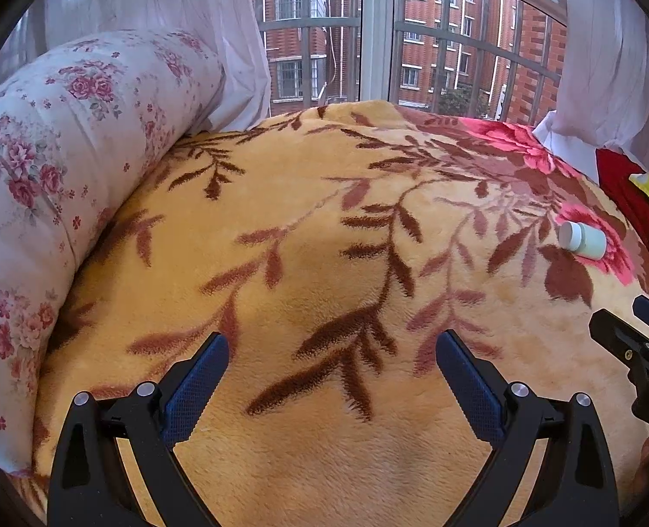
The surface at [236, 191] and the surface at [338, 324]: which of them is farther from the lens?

The surface at [236, 191]

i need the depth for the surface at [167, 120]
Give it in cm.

27.0 cm

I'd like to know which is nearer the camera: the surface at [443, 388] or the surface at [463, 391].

The surface at [463, 391]

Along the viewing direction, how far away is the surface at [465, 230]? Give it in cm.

23.8 cm

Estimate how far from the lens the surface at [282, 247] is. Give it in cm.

21.9 cm

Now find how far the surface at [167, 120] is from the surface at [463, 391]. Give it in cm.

40.0 cm

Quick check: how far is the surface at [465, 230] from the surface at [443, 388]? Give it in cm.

16.5 cm

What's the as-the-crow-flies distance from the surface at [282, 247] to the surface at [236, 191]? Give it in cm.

11.1 cm

